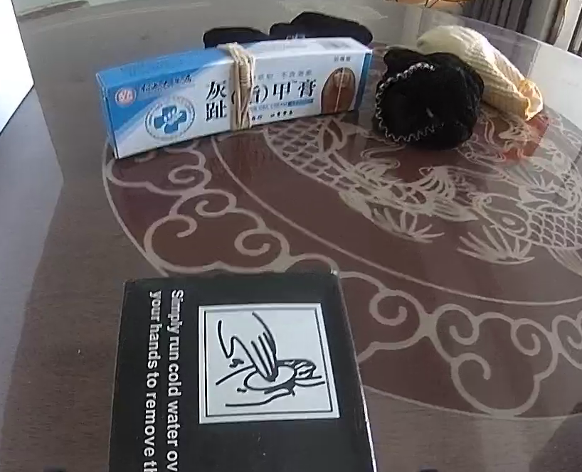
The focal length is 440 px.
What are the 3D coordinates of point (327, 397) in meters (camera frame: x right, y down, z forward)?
(0.009, 0.036, 0.094)

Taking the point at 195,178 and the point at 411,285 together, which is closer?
the point at 411,285

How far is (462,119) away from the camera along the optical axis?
0.225m

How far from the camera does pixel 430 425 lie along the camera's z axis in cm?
12.8

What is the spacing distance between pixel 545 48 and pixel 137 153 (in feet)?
2.012

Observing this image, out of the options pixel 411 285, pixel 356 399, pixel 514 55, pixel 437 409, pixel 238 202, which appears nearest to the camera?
pixel 356 399

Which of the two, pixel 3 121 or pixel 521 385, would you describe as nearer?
pixel 521 385

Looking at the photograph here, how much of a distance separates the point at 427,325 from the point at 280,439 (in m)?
0.089

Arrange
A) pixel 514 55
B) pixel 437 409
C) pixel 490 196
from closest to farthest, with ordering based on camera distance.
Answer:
pixel 437 409, pixel 490 196, pixel 514 55

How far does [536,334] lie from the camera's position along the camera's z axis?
6.28 inches

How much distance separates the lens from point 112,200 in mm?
191

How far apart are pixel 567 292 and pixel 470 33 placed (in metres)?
0.225

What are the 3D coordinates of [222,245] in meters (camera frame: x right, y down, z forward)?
(-0.027, 0.004, 0.174)

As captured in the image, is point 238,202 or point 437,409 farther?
point 238,202

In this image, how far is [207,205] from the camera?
19.1 centimetres

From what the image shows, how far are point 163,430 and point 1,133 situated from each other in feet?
0.829

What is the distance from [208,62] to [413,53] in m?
0.143

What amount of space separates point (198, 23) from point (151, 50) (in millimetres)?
77

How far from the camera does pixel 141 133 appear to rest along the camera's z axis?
0.204 m

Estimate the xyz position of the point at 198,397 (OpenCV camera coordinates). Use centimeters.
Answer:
(-2.1, 3.5, 9.1)

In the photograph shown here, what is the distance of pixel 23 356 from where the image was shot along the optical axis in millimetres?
131

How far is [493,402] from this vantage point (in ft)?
0.445

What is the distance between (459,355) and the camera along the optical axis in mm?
148
